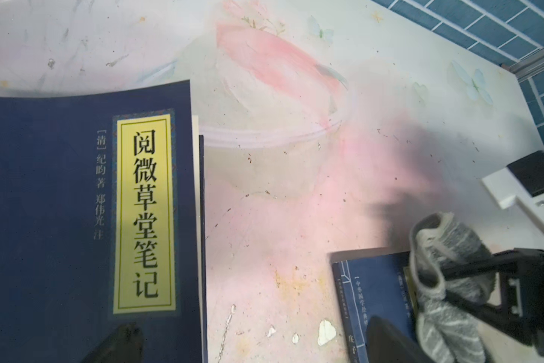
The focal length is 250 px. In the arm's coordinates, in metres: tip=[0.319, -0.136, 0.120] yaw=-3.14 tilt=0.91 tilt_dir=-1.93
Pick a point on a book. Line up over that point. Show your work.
Book: at (52, 245)
Spot straight below the gripper: (194, 303)
Gap right in the picture ≈ -0.082 m
Gap up in the picture ≈ 0.030 m
Picture right, in the arm's axes = (cos(yaw), sin(yaw)) = (cos(-3.14), sin(-3.14)) = (-1.000, -0.002)
Picture up, in the arm's axes = (-sin(yaw), cos(yaw)) = (0.002, -1.000)
Move = gap right × picture right + gap up × picture up = -0.082 × (-1.000, -0.002) + 0.030 × (0.002, -1.000) = (0.082, -0.030) m
Target = tip + move = (0.319, -0.136) + (0.082, -0.030) = (0.401, -0.166) m
Length of the move = √(0.082² + (-0.030)²) = 0.087 m
Lined up to begin with (within 0.02 m)? 0.087 ≥ 0.02, so no
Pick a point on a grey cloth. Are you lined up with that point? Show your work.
Grey cloth: at (446, 243)
Spot straight below the gripper: (194, 303)
Gap right in the picture ≈ 0.234 m
Gap up in the picture ≈ 0.046 m
Picture right, in the arm's axes = (cos(yaw), sin(yaw)) = (cos(-3.14), sin(-3.14)) = (-1.000, -0.002)
Picture up, in the arm's axes = (-sin(yaw), cos(yaw)) = (0.002, -1.000)
Move = gap right × picture right + gap up × picture up = 0.234 × (-1.000, -0.002) + 0.046 × (0.002, -1.000) = (-0.234, -0.046) m
Target = tip + move = (0.319, -0.136) + (-0.234, -0.046) = (0.085, -0.182) m
Length of the move = √((-0.234)² + (-0.046)²) = 0.238 m
Lined up (within 0.02 m)? 0.238 ≥ 0.02, so no
